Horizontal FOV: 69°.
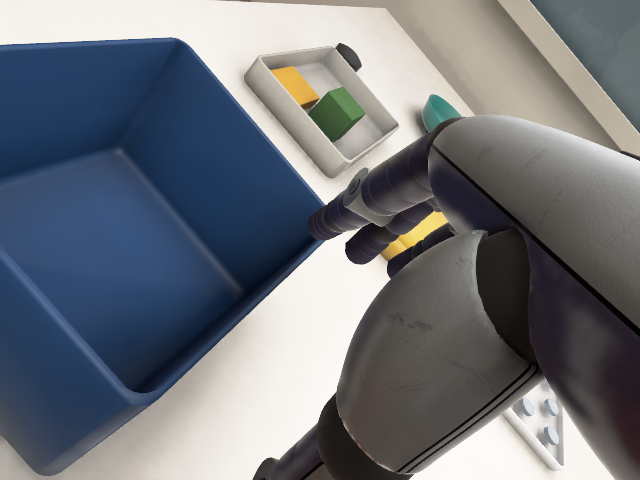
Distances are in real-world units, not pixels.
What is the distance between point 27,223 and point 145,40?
130 millimetres

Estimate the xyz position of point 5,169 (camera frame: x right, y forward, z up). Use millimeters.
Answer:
(-187, 275, 42)

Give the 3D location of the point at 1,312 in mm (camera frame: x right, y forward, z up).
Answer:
(-115, 168, -26)

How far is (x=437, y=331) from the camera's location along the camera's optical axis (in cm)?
8.1

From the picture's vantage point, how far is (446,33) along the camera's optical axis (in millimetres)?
1267

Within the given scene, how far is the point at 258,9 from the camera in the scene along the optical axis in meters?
0.68

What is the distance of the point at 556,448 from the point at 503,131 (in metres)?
0.56

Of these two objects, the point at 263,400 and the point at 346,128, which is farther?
the point at 346,128

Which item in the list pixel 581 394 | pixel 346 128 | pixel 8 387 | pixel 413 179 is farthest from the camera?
pixel 346 128

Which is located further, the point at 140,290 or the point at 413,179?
the point at 140,290

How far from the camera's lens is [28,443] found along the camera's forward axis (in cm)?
20.5

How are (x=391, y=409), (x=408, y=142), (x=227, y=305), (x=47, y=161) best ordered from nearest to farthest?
(x=391, y=409) < (x=47, y=161) < (x=227, y=305) < (x=408, y=142)

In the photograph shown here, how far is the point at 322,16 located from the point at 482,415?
0.88 meters

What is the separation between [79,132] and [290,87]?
1.010 feet

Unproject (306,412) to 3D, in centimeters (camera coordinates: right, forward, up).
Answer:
(-1.0, 34.2, -12.7)

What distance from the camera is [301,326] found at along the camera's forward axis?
38.6cm

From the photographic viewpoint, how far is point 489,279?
0.259 ft

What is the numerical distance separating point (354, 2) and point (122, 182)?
1.21 m

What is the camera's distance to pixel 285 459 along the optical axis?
0.393ft

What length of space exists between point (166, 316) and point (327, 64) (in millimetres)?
525

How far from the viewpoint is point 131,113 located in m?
0.33

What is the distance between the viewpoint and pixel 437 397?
8.3 centimetres

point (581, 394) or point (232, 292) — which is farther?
point (232, 292)
